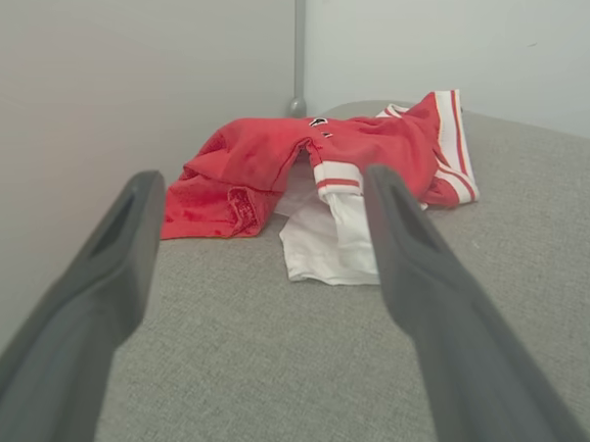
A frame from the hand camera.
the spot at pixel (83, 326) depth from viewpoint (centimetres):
7.2
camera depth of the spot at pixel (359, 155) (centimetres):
32.5
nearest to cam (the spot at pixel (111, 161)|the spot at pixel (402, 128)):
spot at pixel (402, 128)
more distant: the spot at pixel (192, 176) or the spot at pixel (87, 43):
spot at pixel (87, 43)
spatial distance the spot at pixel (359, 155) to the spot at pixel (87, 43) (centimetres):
30.8
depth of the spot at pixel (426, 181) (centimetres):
36.0
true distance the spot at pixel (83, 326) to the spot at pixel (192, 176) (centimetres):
32.9
